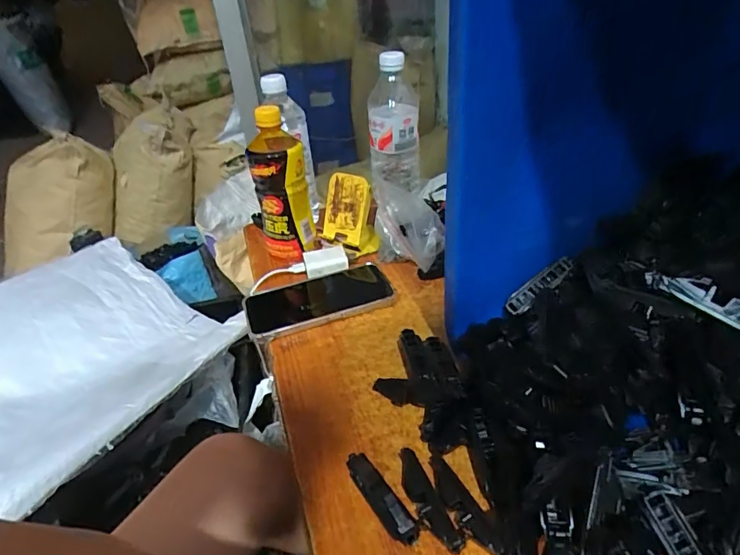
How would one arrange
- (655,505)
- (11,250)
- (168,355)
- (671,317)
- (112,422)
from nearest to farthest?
(655,505), (671,317), (112,422), (168,355), (11,250)

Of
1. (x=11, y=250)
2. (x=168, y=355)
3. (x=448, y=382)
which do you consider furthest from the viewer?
(x=11, y=250)

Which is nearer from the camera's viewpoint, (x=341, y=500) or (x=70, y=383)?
(x=341, y=500)

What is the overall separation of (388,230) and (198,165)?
1.022 meters

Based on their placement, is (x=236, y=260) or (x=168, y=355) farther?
(x=168, y=355)

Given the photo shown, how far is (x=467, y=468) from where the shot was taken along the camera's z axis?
0.367 meters

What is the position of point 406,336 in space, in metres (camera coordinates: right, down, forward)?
(0.036, 0.059, 0.471)

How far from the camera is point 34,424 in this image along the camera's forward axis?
0.689 meters

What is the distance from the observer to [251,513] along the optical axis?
422mm

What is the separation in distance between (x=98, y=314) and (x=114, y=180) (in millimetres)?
642

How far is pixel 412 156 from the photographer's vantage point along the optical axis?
0.666 m

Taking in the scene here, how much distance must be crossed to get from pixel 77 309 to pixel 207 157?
0.657 m

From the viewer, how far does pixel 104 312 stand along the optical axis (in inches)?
34.43

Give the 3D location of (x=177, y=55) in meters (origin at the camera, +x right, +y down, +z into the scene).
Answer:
(-0.728, -0.839, 1.785)

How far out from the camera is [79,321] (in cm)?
84.2

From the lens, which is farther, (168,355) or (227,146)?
(227,146)

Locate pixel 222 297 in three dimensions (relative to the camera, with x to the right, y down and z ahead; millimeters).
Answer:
(-348, 48, 1115)

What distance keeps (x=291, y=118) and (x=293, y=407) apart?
38.7 centimetres

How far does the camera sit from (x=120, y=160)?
133.0cm

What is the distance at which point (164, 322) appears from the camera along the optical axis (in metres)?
0.919

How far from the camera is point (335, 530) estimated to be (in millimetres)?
334

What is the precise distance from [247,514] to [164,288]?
66.9 cm

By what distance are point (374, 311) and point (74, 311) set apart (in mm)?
632
